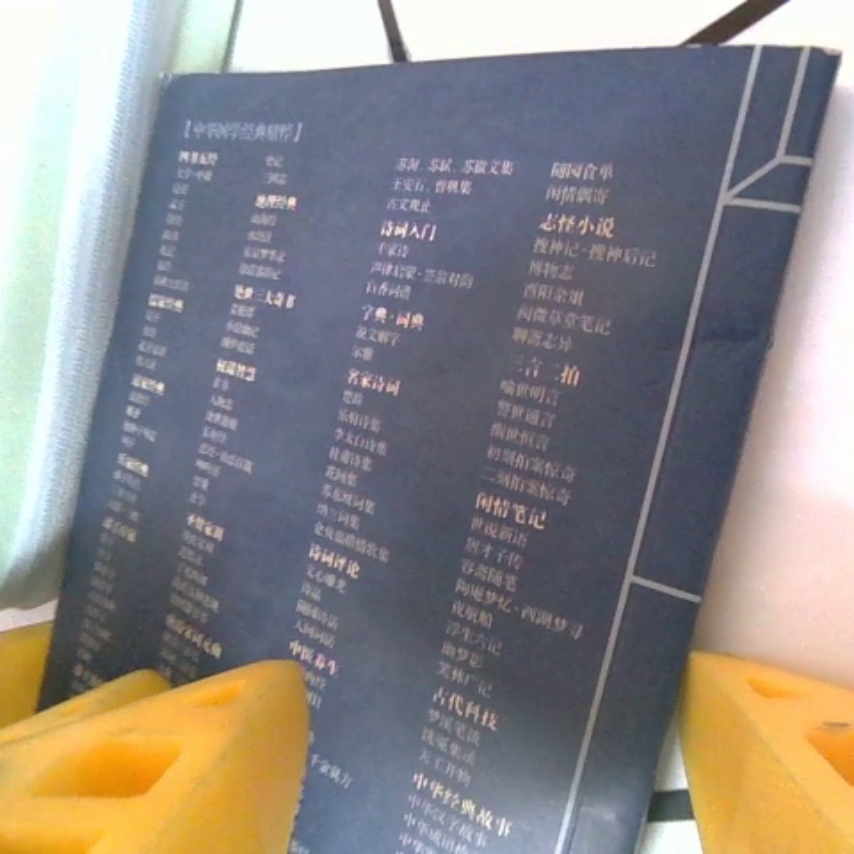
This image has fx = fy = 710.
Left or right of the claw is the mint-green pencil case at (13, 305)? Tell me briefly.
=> To center on the mint-green pencil case at (13, 305), the arm must translate left.
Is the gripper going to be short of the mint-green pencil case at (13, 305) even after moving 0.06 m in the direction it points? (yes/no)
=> yes
